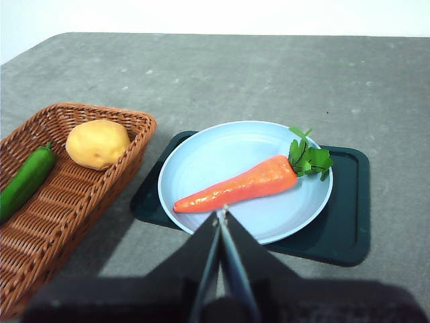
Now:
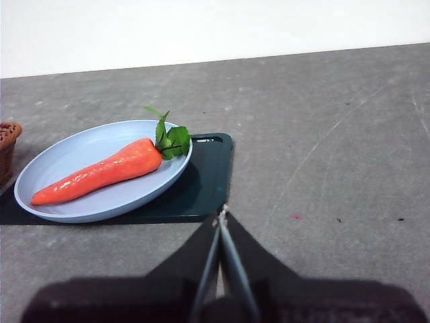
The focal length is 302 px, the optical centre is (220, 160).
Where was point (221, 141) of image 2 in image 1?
[356, 161]
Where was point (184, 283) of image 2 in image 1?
on the gripper
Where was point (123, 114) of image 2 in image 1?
[237, 100]
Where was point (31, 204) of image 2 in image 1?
[173, 210]
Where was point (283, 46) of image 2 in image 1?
[420, 26]
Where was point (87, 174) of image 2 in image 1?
[226, 191]
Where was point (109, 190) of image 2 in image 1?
[242, 205]
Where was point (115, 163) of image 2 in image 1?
[253, 182]
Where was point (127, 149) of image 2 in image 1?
[265, 167]
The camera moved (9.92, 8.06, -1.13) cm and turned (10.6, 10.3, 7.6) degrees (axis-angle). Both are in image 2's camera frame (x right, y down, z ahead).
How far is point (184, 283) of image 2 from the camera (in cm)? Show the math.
Same point in image 1: it moves with the camera, so can't triangulate
Depth by eye: about 6.0 cm
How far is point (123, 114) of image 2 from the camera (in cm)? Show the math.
Same point in image 1: (237, 100)
Lens distortion: small
Without the rotation = (237, 100) rotated by (-10.6, -10.3, -7.6) degrees = (178, 158)
Disparity in x = 178 - 123 = 55 px
Pixels from centre = 178 - 220 = -42 px
Depth = (focal length * move right - pixels from centre * move ahead) / disparity = (302 * 9.92 - (-42) * (-1.13)) / 55 = (2995.84 - 47.46) / 55 = 2948.38 / 55 = 53.6 cm
